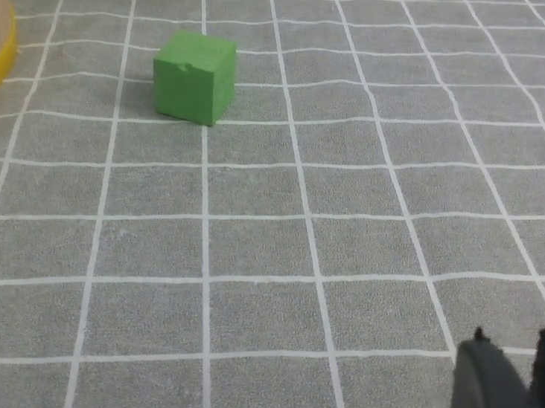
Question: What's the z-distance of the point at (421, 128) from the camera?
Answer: The camera is 15.0 inches from the point at (421, 128).

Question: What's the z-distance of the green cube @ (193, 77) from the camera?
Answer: The camera is 13.8 inches from the green cube @ (193, 77).

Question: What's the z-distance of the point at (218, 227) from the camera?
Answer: The camera is 12.1 inches from the point at (218, 227).

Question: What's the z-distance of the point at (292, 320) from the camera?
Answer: The camera is 10.6 inches from the point at (292, 320).

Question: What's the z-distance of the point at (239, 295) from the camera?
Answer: The camera is 10.9 inches from the point at (239, 295).

